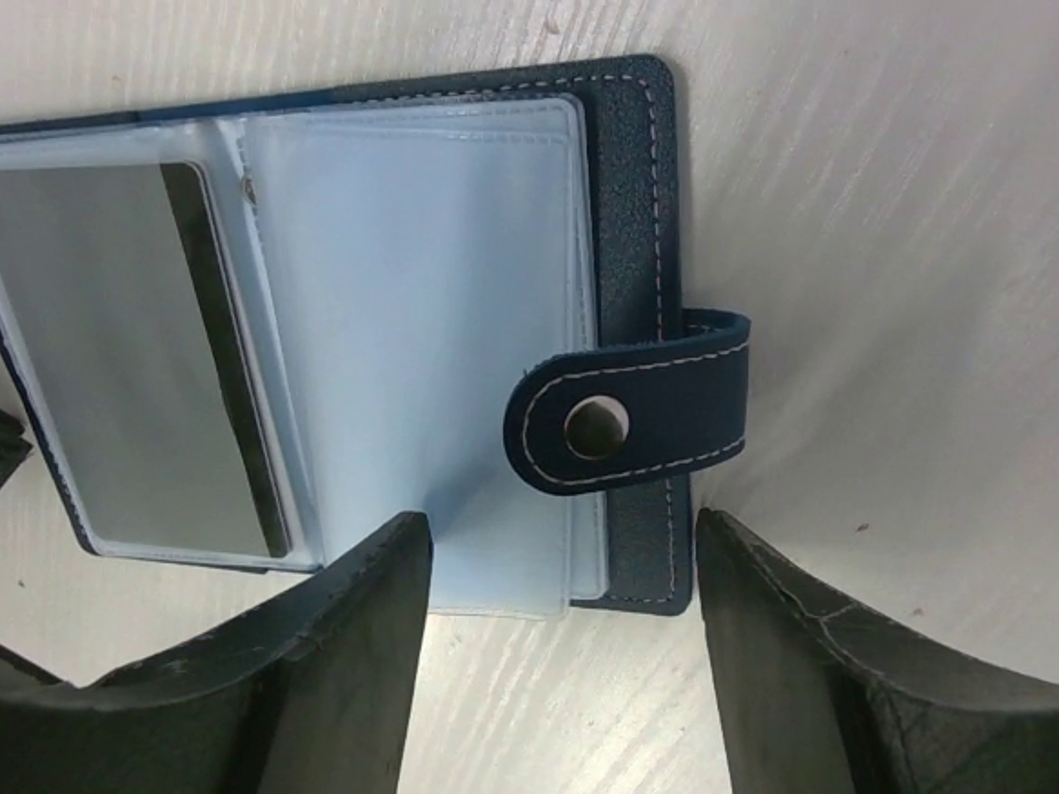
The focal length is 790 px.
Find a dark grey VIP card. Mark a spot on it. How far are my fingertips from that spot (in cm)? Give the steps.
Where the fingertips would meet: at (559, 527), depth: about 15.0 cm
Dark grey VIP card: at (120, 309), depth: about 16.0 cm
Ahead = object depth - fingertip depth = 16.0 - 15.0 = 1.0 cm
Right of the fingertips: about -9.0 cm
Down from the fingertips: about -4.3 cm
Straight-line distance = sqrt(ahead^2 + right^2 + down^2) = sqrt(1.0^2 + (-9.0)^2 + (-4.3)^2) = 10.0 cm
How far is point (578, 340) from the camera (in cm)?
13.5
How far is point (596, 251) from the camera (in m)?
0.13
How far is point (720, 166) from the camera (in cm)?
12.4
